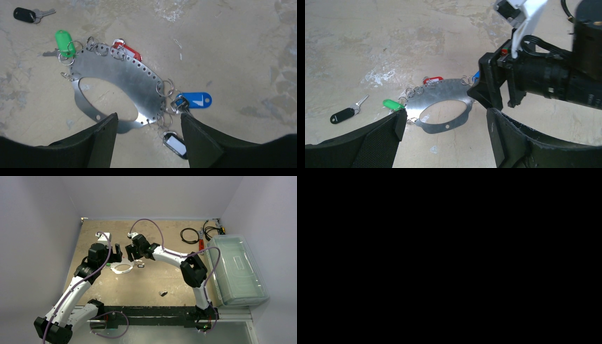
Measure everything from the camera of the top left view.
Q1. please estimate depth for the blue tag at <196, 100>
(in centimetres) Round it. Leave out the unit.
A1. 21

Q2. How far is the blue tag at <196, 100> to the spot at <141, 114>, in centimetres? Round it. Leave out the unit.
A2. 8

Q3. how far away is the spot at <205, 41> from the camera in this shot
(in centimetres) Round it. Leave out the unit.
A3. 21

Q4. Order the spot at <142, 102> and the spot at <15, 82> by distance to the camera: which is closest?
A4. spot at <142, 102>

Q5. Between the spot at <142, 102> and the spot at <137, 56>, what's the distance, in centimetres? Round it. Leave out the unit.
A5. 7

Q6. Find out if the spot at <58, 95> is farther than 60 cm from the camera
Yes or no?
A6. no

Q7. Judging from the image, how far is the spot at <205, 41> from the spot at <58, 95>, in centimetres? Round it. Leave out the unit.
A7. 25

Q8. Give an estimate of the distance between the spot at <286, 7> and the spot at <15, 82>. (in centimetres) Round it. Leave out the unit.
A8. 44

